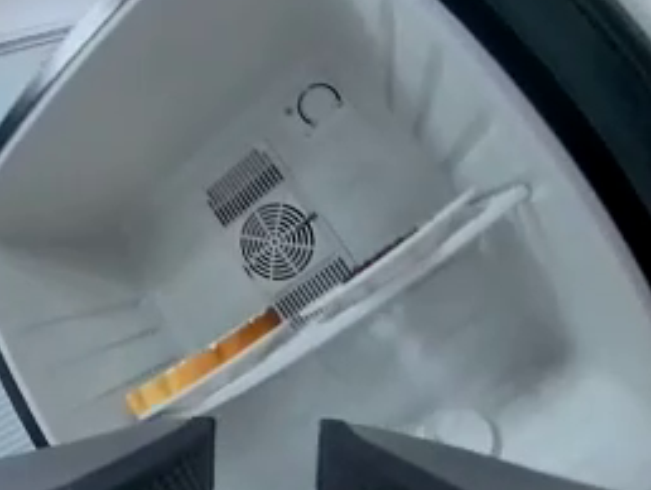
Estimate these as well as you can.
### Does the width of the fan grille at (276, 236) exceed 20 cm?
no

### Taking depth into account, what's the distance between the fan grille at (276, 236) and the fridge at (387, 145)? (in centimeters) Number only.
14.7

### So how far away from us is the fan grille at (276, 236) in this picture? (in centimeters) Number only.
39.8

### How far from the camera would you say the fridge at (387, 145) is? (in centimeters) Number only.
37.0

